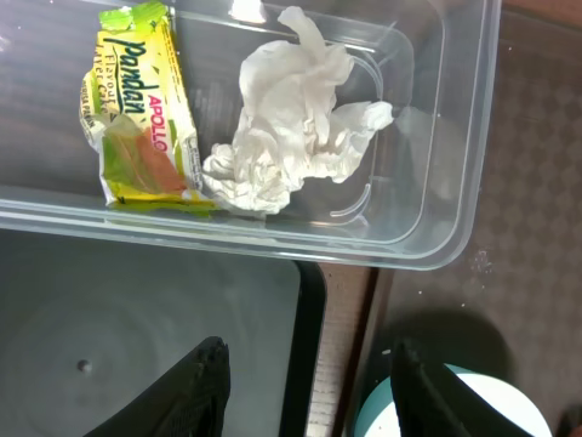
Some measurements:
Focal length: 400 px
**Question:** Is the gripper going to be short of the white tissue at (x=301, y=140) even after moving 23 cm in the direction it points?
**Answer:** No

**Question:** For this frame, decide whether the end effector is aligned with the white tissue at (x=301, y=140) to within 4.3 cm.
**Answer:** Yes

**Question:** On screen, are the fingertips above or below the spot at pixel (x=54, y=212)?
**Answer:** Below

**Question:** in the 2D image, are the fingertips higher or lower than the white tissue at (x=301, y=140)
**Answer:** Lower

